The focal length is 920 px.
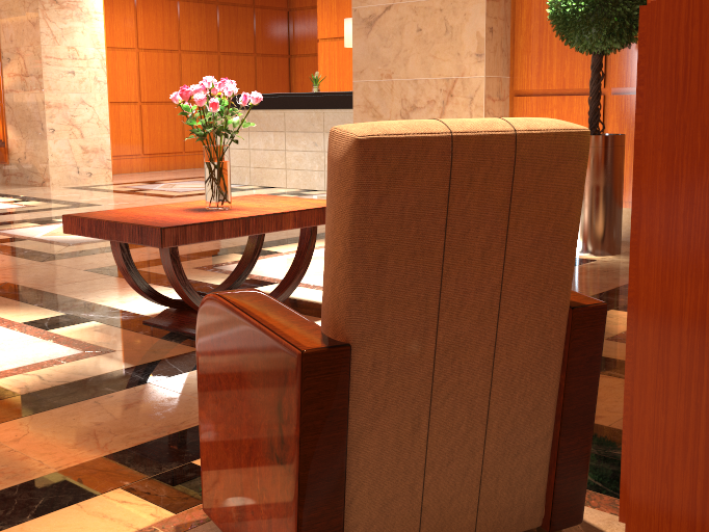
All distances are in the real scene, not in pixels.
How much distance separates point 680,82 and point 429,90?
6146 mm

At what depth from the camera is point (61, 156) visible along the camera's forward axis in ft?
39.4

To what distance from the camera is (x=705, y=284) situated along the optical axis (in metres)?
1.20

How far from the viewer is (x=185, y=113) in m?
4.07

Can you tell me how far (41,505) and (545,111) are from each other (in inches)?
213

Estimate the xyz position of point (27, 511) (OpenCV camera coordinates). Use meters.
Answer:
(-0.82, 0.62, 2.30)

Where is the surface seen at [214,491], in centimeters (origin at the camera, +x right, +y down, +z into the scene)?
(-32, 52, 210)

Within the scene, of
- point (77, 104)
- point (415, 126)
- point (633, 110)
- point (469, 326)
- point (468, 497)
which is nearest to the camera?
point (415, 126)

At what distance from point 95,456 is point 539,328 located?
143cm

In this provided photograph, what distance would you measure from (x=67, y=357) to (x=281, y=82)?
13.0m

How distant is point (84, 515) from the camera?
227 centimetres

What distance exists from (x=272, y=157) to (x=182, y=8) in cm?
450

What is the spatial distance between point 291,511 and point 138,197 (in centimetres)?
897

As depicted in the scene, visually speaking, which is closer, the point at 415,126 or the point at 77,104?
the point at 415,126

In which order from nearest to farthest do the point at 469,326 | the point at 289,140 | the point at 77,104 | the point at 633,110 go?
the point at 469,326 < the point at 633,110 < the point at 289,140 < the point at 77,104

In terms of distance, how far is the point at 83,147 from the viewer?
1223 cm

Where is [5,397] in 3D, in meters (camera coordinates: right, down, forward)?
(-1.22, 0.46, 3.22)

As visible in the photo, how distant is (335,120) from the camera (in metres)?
10.6

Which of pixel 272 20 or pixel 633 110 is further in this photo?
pixel 272 20

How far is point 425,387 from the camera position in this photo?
70.4 inches

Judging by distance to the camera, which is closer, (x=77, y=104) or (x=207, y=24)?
(x=77, y=104)

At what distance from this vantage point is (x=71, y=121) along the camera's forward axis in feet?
39.5

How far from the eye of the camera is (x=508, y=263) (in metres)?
1.80
